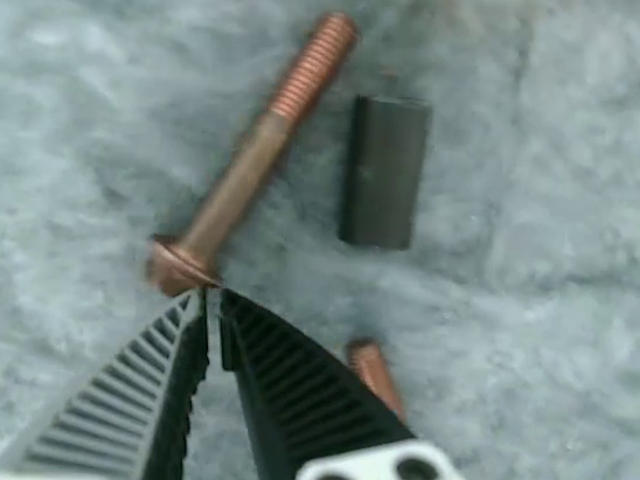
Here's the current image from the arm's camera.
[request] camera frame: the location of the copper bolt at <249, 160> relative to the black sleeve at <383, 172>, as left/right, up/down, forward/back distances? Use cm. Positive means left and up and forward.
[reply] 3.3, 0.3, 0.0
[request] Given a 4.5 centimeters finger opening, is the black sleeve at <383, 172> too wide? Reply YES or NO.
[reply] NO.
